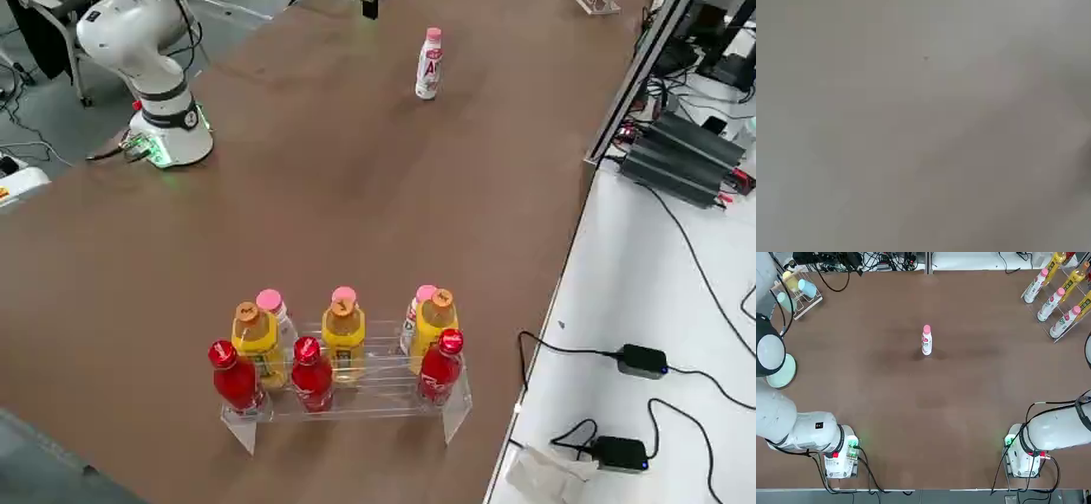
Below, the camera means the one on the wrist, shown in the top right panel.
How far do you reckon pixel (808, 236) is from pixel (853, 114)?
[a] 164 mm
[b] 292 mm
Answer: a
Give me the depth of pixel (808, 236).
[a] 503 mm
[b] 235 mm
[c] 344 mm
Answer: a
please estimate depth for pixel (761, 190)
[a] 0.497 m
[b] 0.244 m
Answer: a
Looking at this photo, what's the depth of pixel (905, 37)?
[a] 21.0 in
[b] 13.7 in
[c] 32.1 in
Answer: a
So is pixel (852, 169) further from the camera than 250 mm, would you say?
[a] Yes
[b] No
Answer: a
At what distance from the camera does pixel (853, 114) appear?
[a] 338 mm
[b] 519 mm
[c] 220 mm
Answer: b
